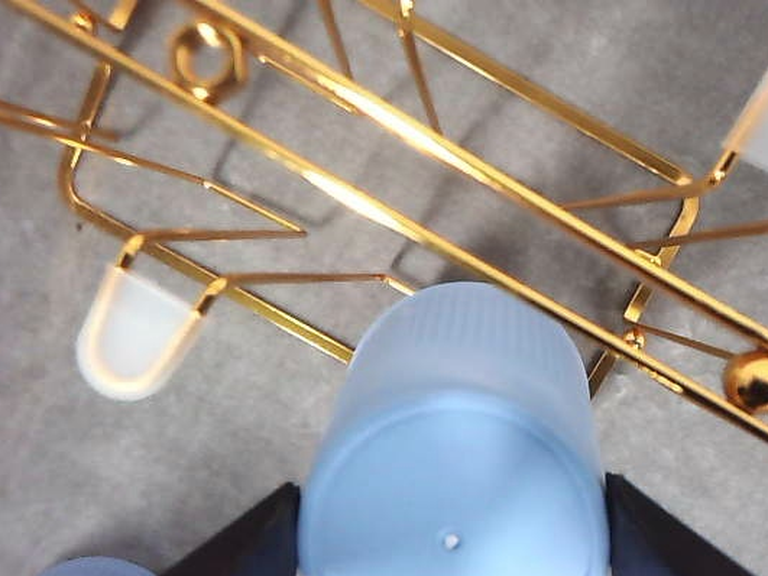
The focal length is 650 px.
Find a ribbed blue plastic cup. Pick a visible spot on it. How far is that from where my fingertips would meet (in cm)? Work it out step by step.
Where the fingertips would meet: at (455, 502), depth ≈ 12.3 cm
Ribbed blue plastic cup: at (456, 531), depth ≈ 11.8 cm
Forward = object depth - fingertip depth = 11.8 - 12.3 = -0.5 cm
Right of the fingertips ≈ 0.0 cm
Down from the fingertips ≈ 0.4 cm
Distance = √(forward² + right² + down²) = √((-0.5)² + 0.0² + 0.4²) = 0.6 cm
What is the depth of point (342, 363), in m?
0.270
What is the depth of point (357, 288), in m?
0.265
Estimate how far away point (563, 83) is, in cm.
25.1
